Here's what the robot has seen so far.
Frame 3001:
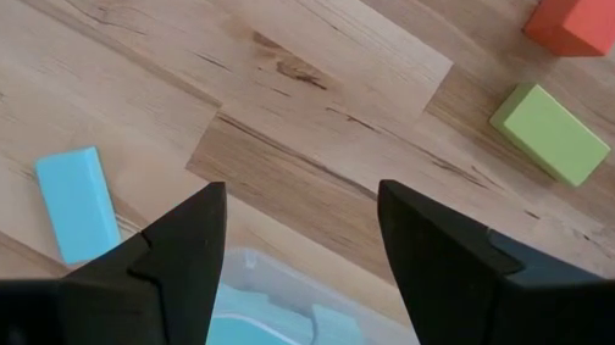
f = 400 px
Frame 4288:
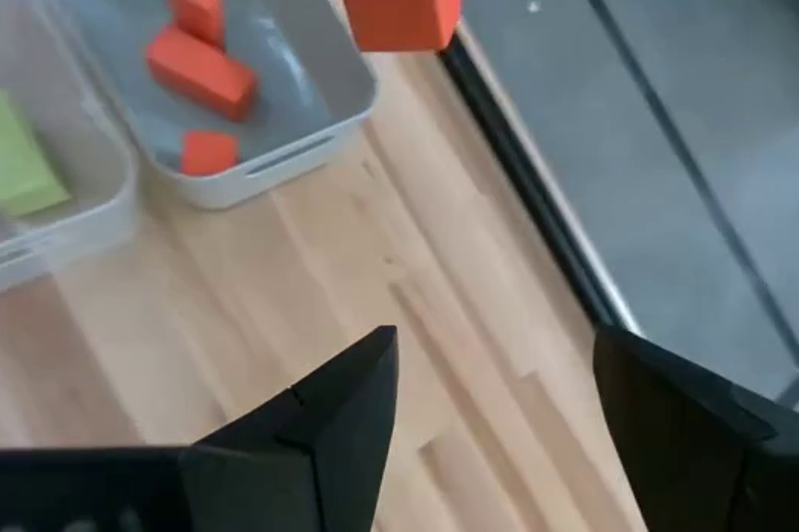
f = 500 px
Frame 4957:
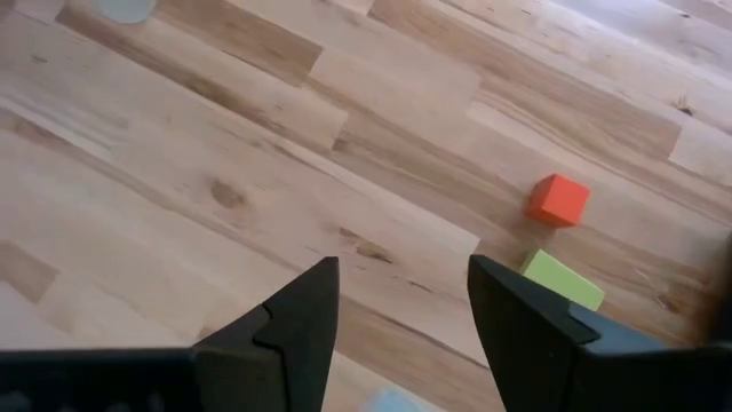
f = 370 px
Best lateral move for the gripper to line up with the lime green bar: right.
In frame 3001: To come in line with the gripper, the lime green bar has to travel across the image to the left.
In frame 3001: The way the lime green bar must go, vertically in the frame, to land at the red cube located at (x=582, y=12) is up.
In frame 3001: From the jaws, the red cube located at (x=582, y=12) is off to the right as seen in the photo.
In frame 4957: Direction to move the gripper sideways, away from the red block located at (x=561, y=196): left.
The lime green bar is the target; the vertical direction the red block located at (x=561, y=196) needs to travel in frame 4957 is down.
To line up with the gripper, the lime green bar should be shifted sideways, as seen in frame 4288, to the right.
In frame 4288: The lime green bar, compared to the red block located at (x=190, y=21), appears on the left side in the image.
